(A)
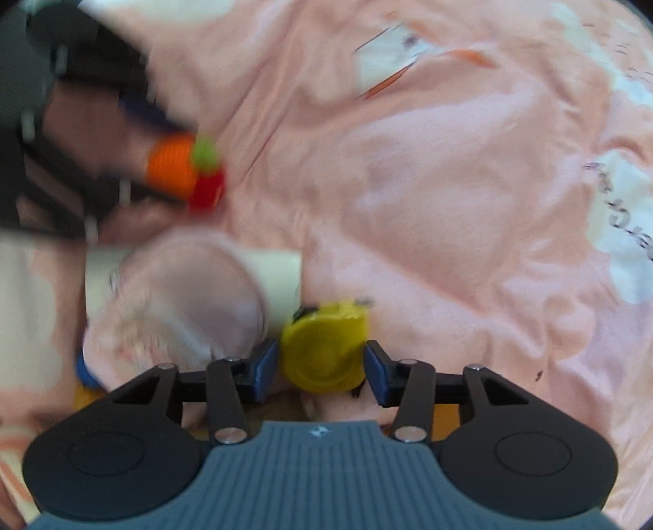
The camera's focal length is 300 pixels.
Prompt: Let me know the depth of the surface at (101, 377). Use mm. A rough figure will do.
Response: 132

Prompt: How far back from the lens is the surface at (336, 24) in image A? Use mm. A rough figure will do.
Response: 182

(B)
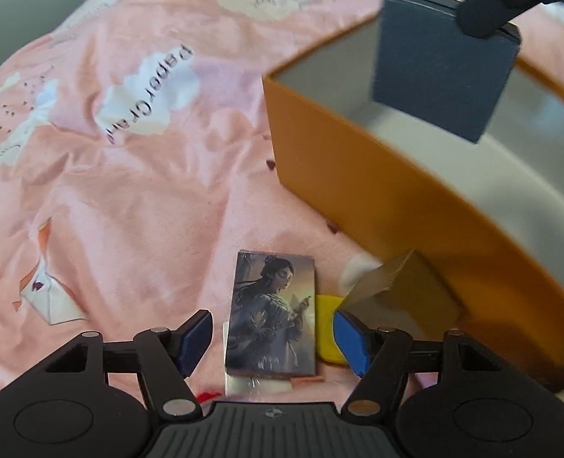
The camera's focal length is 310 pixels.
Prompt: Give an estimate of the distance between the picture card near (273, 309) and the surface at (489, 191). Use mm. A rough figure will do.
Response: 227

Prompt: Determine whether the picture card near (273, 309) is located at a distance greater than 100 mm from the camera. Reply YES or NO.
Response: YES

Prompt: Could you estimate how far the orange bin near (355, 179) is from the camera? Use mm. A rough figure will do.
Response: 178

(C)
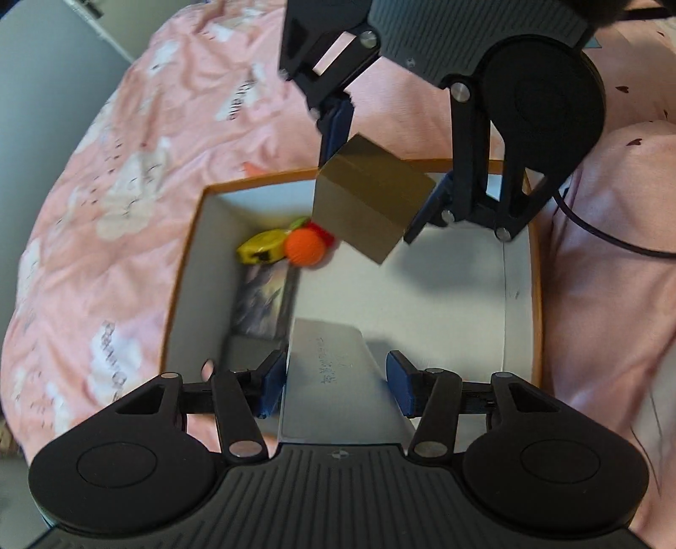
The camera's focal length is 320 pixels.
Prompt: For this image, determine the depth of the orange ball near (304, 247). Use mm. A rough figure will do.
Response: 317

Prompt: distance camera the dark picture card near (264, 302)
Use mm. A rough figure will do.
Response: 328

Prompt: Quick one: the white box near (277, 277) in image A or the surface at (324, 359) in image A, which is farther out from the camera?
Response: white box near (277, 277) in image A

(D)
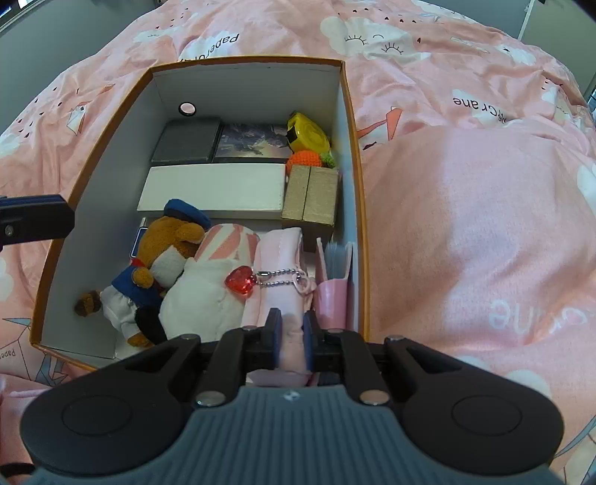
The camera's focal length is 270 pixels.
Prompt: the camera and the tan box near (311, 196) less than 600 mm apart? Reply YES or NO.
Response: YES

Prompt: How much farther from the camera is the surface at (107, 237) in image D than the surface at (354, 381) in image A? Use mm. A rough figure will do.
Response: 87

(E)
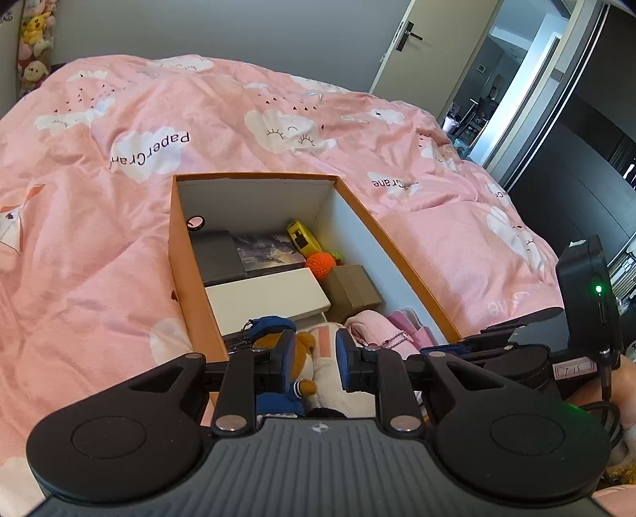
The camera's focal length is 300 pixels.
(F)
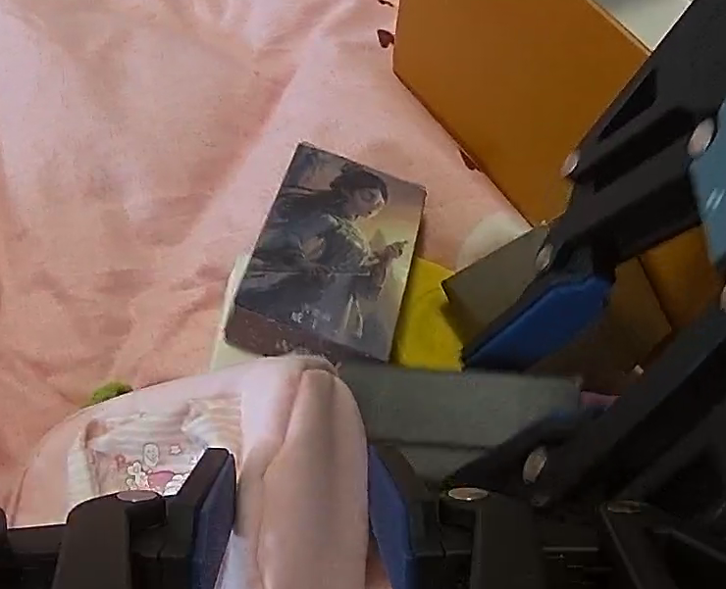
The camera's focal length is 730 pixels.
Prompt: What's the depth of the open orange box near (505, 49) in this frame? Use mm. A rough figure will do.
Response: 259

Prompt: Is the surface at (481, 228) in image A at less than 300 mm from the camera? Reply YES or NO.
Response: YES

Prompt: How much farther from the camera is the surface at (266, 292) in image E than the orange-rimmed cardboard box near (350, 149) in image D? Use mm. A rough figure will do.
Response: 129

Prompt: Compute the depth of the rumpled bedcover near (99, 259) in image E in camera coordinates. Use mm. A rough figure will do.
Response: 272

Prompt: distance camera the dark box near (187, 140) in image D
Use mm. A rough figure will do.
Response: 291

